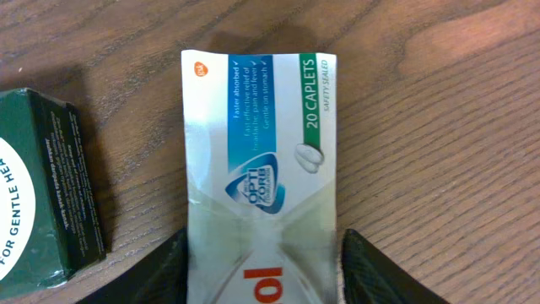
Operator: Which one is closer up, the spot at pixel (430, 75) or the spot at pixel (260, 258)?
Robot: From the camera's viewpoint, the closer of the spot at pixel (430, 75) and the spot at pixel (260, 258) is the spot at pixel (260, 258).
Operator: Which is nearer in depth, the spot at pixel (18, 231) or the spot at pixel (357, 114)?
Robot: Between the spot at pixel (18, 231) and the spot at pixel (357, 114), the lens is nearest to the spot at pixel (18, 231).
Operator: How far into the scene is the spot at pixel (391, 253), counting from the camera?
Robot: By my estimate, the spot at pixel (391, 253) is 4.5 inches from the camera.
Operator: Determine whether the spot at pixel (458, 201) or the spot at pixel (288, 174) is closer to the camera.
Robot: The nearer to the camera, of the spot at pixel (458, 201) and the spot at pixel (288, 174), is the spot at pixel (288, 174).
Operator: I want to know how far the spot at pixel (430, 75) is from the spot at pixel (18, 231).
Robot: The spot at pixel (430, 75) and the spot at pixel (18, 231) sit about 6.4 inches from each other.
